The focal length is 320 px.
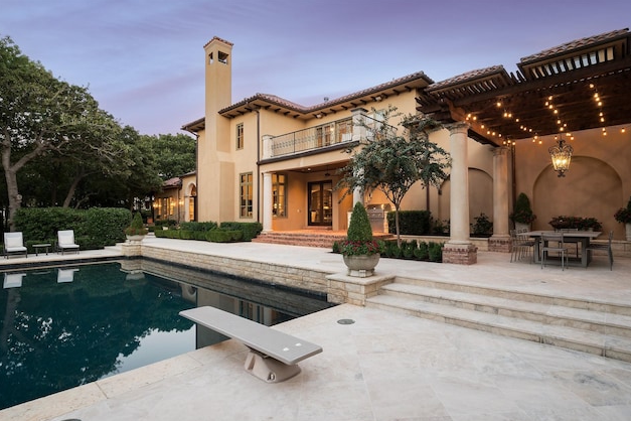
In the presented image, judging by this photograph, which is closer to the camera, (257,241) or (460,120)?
(460,120)

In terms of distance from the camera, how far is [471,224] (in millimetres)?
11824

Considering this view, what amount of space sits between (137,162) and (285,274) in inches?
723

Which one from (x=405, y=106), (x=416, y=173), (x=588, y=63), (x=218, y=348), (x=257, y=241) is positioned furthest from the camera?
(x=257, y=241)

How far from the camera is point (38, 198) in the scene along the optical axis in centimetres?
2360

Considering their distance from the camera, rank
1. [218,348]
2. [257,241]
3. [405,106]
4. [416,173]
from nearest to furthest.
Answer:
[218,348]
[416,173]
[405,106]
[257,241]

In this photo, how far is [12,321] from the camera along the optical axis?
5942 mm

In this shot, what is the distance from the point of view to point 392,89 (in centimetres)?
1238

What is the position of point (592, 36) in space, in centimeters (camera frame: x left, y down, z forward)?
(-486, -305, 560)

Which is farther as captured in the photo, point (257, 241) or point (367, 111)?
point (257, 241)

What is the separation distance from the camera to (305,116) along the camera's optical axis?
55.1 ft

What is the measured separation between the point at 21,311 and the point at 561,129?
14512mm

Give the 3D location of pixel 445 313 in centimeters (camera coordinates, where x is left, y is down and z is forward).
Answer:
(-188, 150, 461)

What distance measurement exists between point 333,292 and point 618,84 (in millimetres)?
6983

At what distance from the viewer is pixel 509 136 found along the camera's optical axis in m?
10.2

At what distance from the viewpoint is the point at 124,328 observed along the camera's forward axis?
572 cm

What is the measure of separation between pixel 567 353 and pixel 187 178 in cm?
2467

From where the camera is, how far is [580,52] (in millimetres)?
5630

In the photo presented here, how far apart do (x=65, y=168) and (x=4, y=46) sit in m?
9.06

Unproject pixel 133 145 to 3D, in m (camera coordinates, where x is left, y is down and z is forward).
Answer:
(12.37, -4.41, 21.67)

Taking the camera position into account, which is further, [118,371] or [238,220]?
[238,220]

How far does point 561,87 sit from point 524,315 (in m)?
5.17

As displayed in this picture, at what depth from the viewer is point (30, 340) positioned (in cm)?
509
